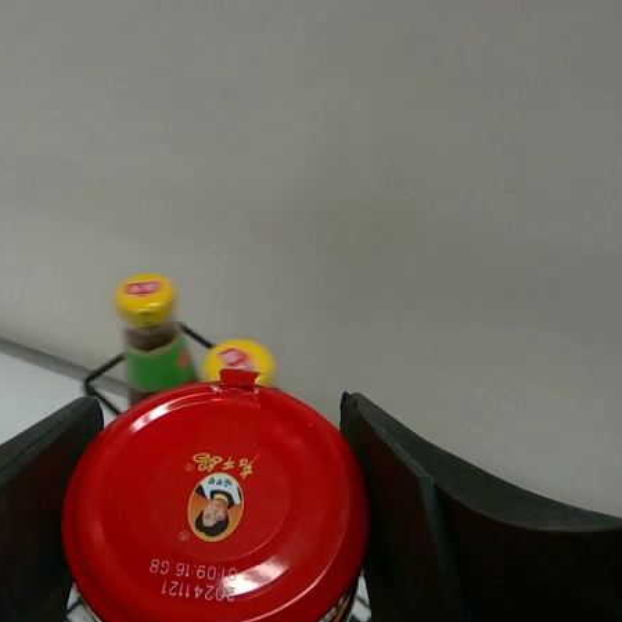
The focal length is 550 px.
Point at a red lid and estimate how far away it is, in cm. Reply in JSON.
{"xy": [215, 516], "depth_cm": 11.0}
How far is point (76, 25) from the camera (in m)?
0.403
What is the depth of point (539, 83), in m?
0.305
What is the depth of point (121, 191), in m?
0.496
